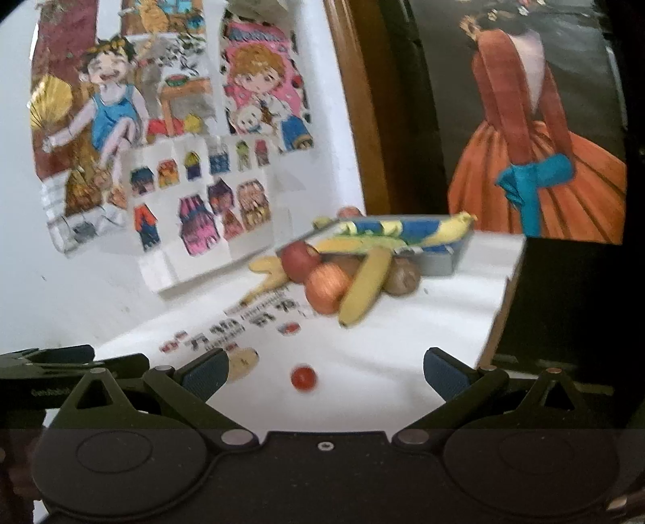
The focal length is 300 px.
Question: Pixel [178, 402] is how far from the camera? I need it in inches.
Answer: 2.5 in

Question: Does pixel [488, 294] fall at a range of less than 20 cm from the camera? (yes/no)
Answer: No

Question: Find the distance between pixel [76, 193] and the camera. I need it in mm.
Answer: 345 mm

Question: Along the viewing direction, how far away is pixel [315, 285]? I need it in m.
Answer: 0.383 m

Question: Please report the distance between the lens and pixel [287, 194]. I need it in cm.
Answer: 70.0 cm

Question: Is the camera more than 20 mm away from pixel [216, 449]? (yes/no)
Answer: Yes

